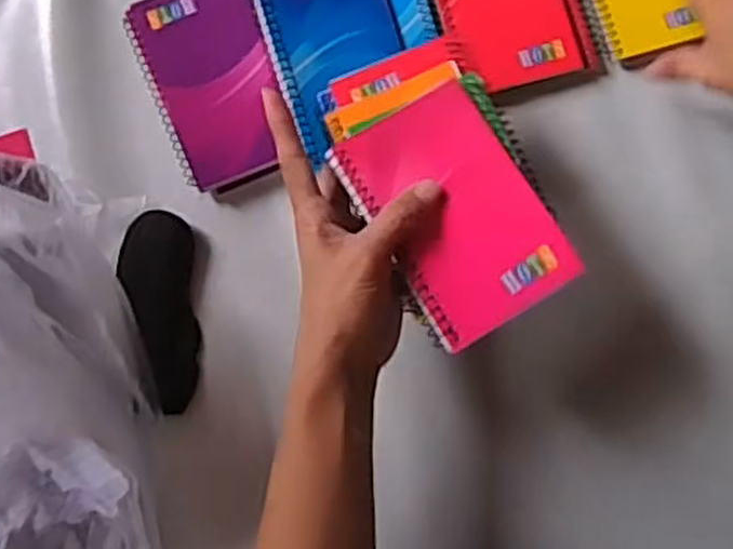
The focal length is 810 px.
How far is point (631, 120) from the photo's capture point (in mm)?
515

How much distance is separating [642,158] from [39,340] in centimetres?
37.3

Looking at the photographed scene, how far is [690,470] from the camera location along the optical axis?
48.1cm

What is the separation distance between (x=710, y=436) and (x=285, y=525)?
0.859ft

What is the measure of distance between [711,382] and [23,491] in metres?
0.40

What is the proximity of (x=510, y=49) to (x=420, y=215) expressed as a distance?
16.3cm

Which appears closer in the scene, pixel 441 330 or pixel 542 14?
pixel 441 330

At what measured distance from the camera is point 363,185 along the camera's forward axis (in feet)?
1.44

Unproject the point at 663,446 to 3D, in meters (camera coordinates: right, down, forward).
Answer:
(0.182, 0.106, 0.489)

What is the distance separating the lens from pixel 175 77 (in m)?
0.52

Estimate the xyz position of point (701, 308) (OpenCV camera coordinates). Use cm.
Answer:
(21.5, 2.2, 50.4)

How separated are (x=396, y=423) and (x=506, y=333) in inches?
3.51

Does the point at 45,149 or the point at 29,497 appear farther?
the point at 45,149

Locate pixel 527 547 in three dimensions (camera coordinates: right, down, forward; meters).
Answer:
(0.099, 0.166, 0.499)

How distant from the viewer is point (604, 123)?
0.52 meters

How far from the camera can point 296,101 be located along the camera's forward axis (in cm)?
49.5

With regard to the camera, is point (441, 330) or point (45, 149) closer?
point (441, 330)

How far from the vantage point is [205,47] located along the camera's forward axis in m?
0.52

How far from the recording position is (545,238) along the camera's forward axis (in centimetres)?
41.7

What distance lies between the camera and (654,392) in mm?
499

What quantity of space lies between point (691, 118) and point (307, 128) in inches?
9.89
